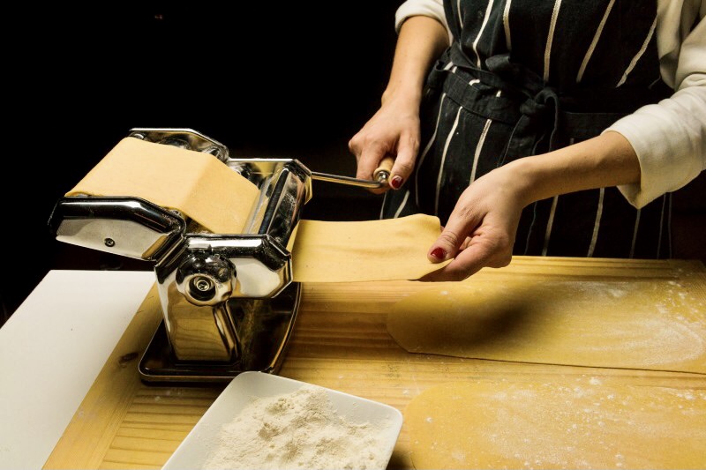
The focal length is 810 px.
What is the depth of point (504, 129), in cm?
103.6
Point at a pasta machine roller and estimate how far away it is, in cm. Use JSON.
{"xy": [207, 265], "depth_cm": 72.2}
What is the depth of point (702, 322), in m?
0.859
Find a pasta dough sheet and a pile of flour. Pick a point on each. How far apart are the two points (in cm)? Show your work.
Pasta dough sheet: pixel (236, 204), depth ≈ 79.4 cm
Pile of flour: pixel (298, 436), depth ≈ 70.4 cm
Offset in the image plane ≈ 21.7 cm
Depth offset = 79.4 − 70.4 = 9.0 cm
Total distance = √(offset in the image plane² + depth offset²) = √(21.7² + 9.0²) = 23.5 cm
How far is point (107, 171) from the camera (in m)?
0.764
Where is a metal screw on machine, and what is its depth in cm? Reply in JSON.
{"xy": [206, 279], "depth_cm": 72.7}
